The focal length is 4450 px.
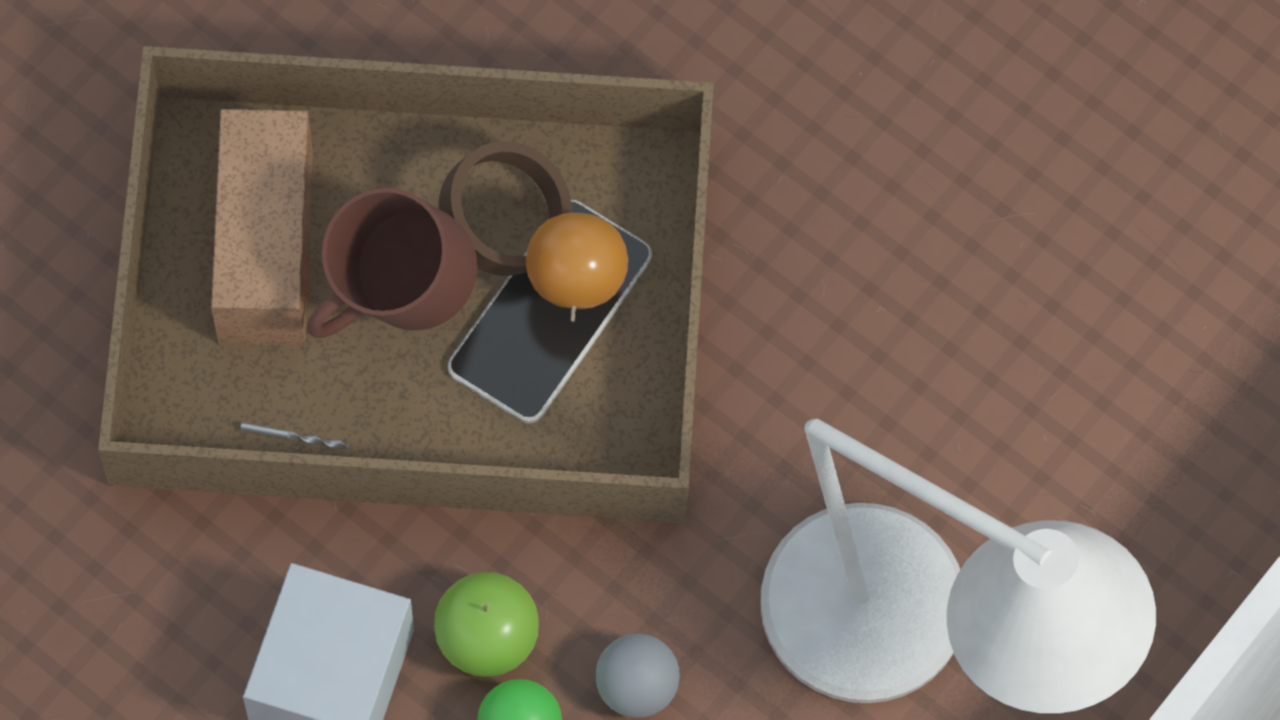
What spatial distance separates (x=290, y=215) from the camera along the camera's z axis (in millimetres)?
3073

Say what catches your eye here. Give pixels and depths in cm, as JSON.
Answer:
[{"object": "ball", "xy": [637, 675], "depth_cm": 298.3}]

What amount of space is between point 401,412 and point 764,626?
29.6 cm

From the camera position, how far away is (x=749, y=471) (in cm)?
309.4

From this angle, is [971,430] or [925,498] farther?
[971,430]

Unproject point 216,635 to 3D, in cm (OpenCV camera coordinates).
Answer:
(-29.0, 18.8, 304.6)

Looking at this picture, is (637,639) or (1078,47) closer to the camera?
(637,639)

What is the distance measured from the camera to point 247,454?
3.01 meters

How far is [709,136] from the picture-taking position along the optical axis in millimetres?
3099

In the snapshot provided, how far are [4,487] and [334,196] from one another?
12.28 inches

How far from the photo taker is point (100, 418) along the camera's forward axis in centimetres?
309.9

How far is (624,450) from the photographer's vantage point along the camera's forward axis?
309.4cm

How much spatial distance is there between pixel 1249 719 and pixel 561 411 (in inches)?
25.41

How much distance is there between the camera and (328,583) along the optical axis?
2.98 metres

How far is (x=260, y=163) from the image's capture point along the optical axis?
308.6cm

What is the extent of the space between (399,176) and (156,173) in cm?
17.2

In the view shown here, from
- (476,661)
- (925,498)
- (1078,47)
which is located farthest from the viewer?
(1078,47)

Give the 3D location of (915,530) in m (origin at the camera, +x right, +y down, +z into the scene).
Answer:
(0.189, 0.117, 3.062)
